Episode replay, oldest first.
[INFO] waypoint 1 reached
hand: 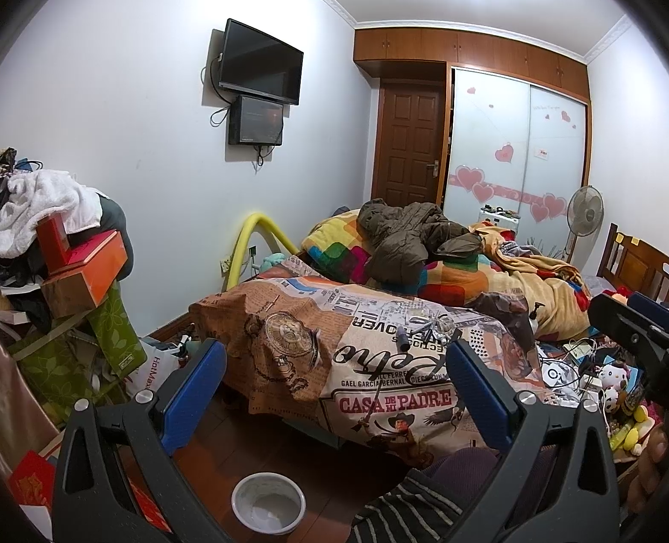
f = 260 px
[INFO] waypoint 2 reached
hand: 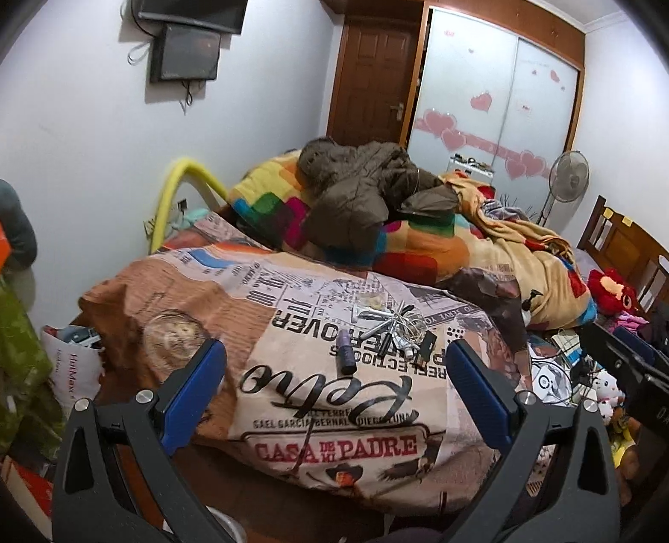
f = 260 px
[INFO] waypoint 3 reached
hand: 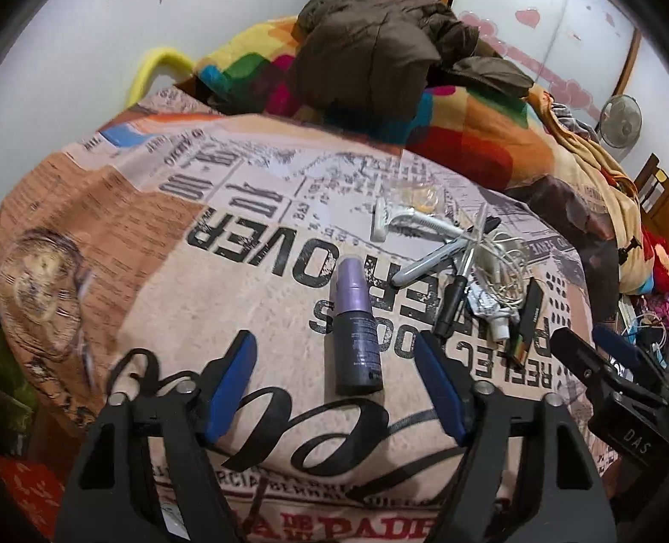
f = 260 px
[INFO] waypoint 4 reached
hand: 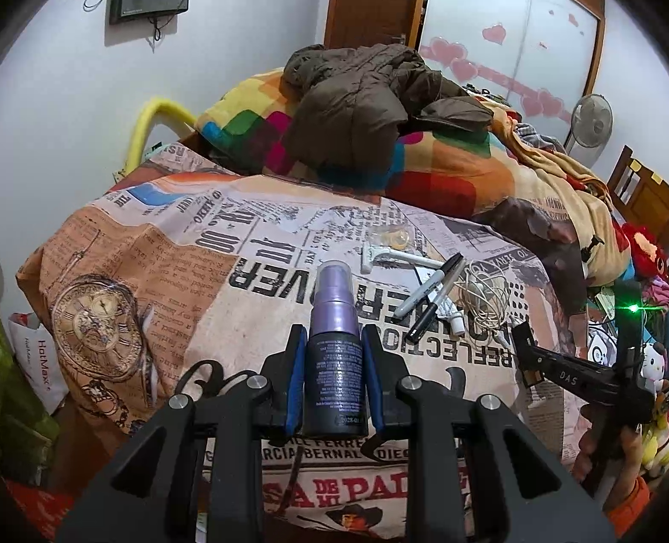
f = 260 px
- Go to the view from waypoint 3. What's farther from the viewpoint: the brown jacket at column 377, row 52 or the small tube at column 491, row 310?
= brown jacket
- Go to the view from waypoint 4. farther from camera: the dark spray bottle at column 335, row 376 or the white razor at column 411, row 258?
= white razor
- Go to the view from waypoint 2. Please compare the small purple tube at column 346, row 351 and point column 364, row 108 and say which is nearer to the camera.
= small purple tube at column 346, row 351
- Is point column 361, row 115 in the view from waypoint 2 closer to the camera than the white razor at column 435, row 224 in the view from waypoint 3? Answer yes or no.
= No.
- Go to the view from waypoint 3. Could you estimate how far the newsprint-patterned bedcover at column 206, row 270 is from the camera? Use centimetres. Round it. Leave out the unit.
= 17
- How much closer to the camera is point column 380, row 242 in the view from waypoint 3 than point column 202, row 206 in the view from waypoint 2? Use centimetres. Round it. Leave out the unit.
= 123
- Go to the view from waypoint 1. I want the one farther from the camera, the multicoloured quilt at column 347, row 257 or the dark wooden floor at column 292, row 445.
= multicoloured quilt
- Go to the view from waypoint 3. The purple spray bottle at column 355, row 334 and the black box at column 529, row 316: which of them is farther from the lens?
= black box
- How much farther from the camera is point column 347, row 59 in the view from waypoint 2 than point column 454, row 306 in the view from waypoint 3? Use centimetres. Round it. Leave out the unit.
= 203
